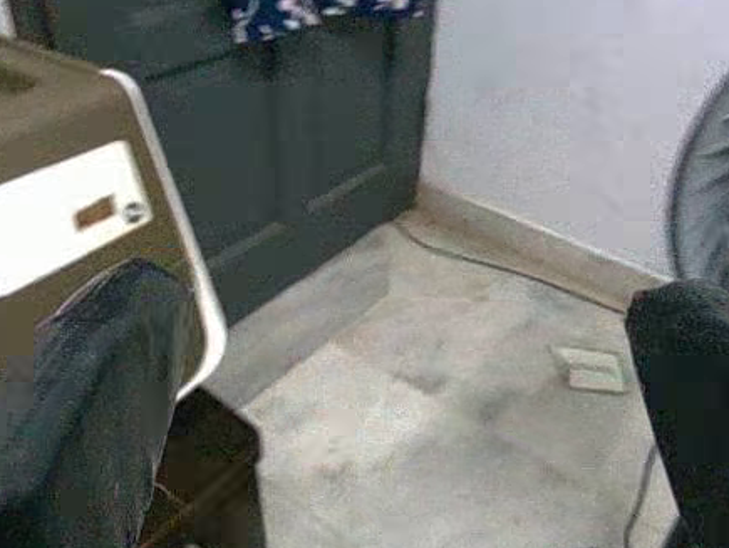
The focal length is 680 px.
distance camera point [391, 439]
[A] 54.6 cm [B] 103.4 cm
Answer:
B
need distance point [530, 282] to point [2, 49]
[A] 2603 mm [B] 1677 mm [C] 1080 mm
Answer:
C
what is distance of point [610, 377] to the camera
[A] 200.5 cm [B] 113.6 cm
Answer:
B
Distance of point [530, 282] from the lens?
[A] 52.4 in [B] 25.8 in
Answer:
A
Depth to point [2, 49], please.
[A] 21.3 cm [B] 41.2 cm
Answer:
B
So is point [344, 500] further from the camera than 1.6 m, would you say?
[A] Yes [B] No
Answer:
B
